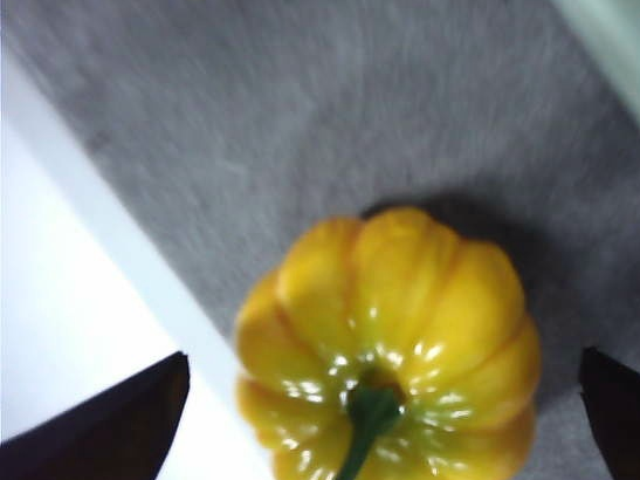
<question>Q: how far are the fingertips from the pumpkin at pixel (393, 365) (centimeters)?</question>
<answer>0.6 centimeters</answer>
